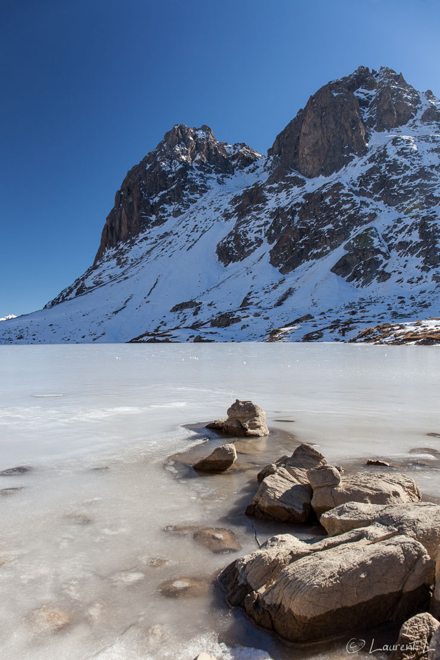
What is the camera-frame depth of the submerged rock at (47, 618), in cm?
283.2
